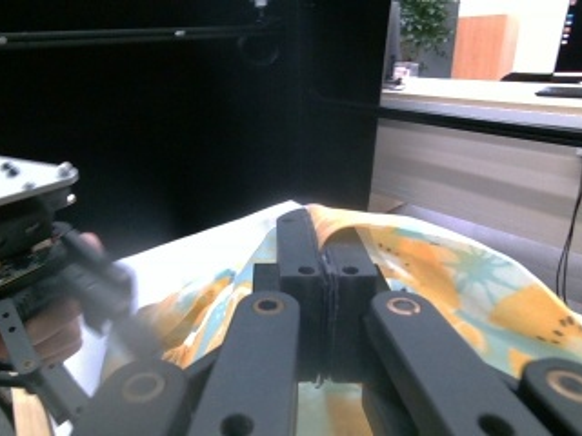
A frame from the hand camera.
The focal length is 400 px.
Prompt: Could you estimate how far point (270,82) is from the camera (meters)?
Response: 1.67 meters

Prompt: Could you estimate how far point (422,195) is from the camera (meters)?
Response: 1.74 meters

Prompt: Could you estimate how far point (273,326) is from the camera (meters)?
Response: 0.06 meters

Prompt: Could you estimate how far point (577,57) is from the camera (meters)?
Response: 1.47 meters

